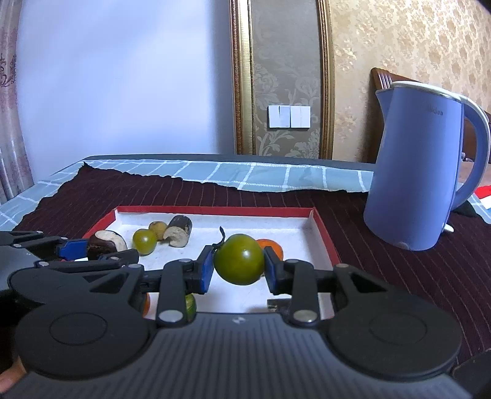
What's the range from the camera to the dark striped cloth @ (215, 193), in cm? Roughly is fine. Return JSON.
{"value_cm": 44}

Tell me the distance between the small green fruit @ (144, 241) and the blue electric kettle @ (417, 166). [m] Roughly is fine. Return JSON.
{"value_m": 0.37}

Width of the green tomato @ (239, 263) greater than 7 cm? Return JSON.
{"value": false}

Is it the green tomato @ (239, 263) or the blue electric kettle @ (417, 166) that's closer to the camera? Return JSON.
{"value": "green tomato"}

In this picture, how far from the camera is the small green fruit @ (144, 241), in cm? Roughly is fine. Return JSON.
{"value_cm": 27}

